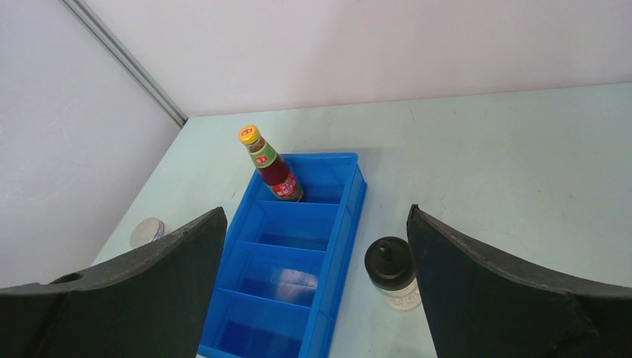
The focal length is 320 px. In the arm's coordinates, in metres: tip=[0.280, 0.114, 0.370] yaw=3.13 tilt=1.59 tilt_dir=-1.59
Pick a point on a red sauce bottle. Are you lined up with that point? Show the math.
Red sauce bottle: pixel (277, 175)
Spot straight below the gripper: below the image
Offset right in the image ~ -0.164 m
Offset up in the image ~ 0.275 m
Image right, in the arm's axes = (cos(yaw), sin(yaw)) = (cos(3.13), sin(3.13)) = (-1.000, 0.012)
Image up, in the arm's axes = (-sin(yaw), cos(yaw)) = (-0.012, -1.000)
Move = offset right * image right + offset up * image up = -0.164 * (-1.000, 0.012) + 0.275 * (-0.012, -1.000) = (0.161, -0.277) m
Target = tip + move = (0.280, 0.114) + (0.161, -0.277) = (0.441, -0.163) m
Distance to move = sqrt(0.161**2 + (-0.277)**2) = 0.320 m
Lined up (within 0.02 m)? 0.320 >= 0.02, so no
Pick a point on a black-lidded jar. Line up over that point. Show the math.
Black-lidded jar: pixel (387, 257)
Spot straight below the gripper: below the image
Offset right in the image ~ -0.001 m
Offset up in the image ~ 0.091 m
Image right, in the arm's axes = (cos(yaw), sin(yaw)) = (cos(3.13), sin(3.13)) = (-1.000, 0.012)
Image up, in the arm's axes = (-sin(yaw), cos(yaw)) = (-0.012, -1.000)
Move = offset right * image right + offset up * image up = -0.001 * (-1.000, 0.012) + 0.091 * (-0.012, -1.000) = (0.000, -0.091) m
Target = tip + move = (0.280, 0.114) + (0.000, -0.091) = (0.280, 0.023) m
Distance to move = sqrt(0.000**2 + (-0.091)**2) = 0.091 m
Lined up before moving (within 0.02 m)? 0.091 >= 0.02, so no
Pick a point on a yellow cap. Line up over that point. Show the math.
Yellow cap: pixel (249, 133)
Spot straight below the gripper: below the image
Offset right in the image ~ -0.169 m
Offset up in the image ~ 0.289 m
Image right, in the arm's axes = (cos(yaw), sin(yaw)) = (cos(3.13), sin(3.13)) = (-1.000, 0.012)
Image up, in the arm's axes = (-sin(yaw), cos(yaw)) = (-0.012, -1.000)
Move = offset right * image right + offset up * image up = -0.169 * (-1.000, 0.012) + 0.289 * (-0.012, -1.000) = (0.166, -0.291) m
Target = tip + move = (0.280, 0.114) + (0.166, -0.291) = (0.446, -0.177) m
Distance to move = sqrt(0.166**2 + (-0.291)**2) = 0.335 m
Lined up before moving (within 0.02 m)? 0.335 >= 0.02, so no
